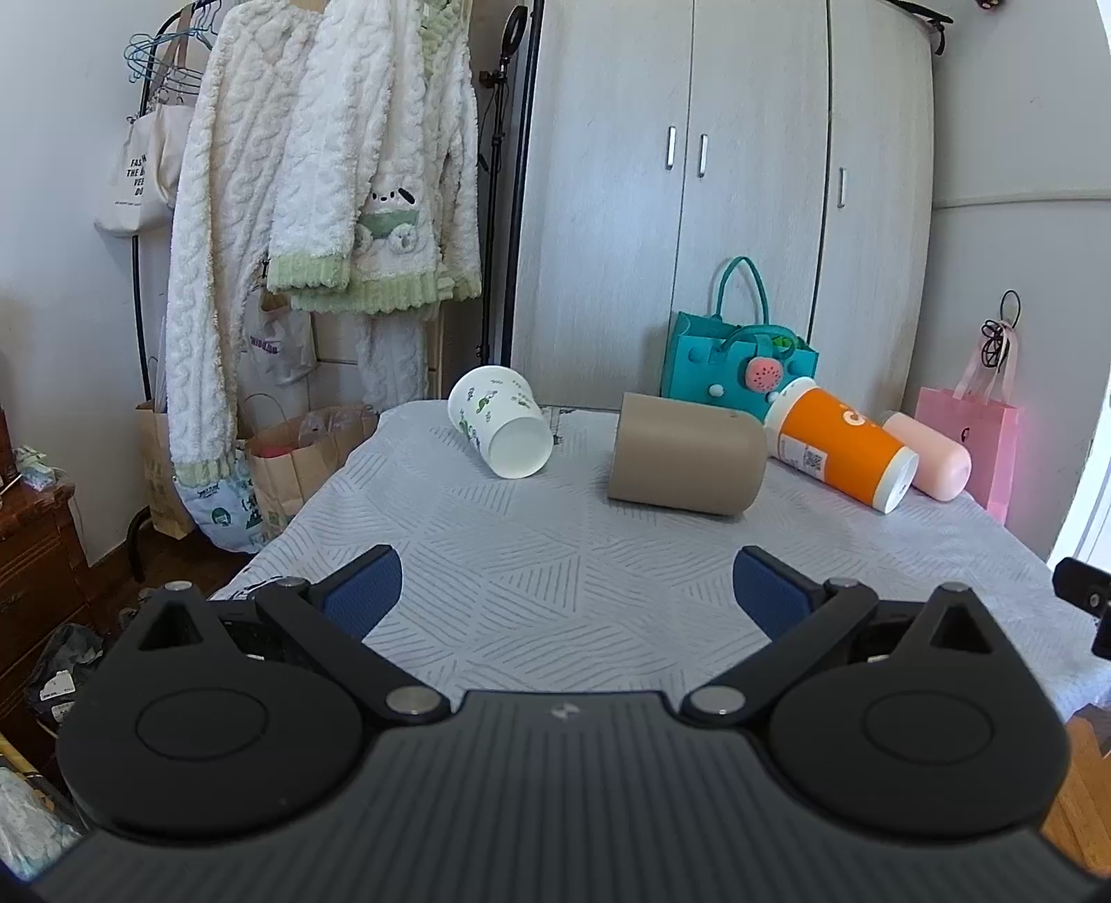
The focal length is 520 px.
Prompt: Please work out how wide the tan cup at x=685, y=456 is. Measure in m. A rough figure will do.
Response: 0.07 m

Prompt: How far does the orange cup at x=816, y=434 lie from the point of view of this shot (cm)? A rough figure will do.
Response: 41 cm

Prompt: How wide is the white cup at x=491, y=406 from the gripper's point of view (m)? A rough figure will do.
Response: 0.06 m

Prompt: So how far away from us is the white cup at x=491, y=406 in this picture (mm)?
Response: 382 mm

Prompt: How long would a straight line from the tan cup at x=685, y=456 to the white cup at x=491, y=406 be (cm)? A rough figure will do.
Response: 15 cm

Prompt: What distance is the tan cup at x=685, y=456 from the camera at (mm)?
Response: 332 mm

